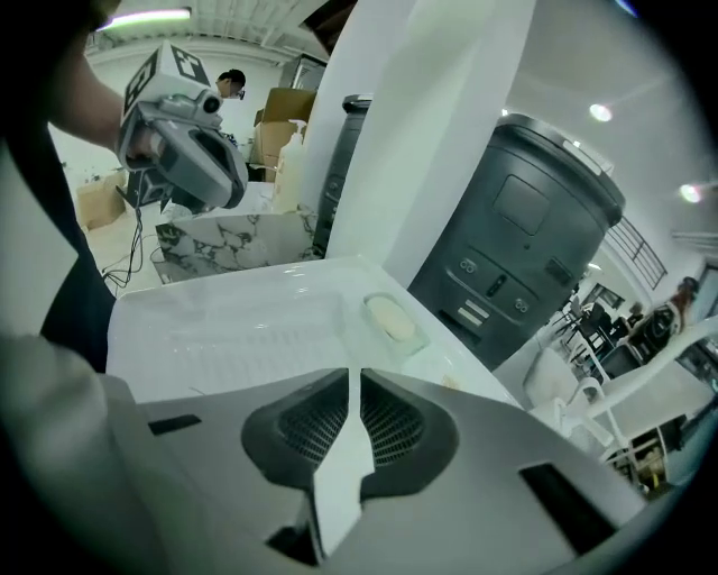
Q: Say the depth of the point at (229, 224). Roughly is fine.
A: 0.36 meters.
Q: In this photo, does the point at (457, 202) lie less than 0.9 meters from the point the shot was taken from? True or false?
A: True.
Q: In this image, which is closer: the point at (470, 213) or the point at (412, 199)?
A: The point at (412, 199).
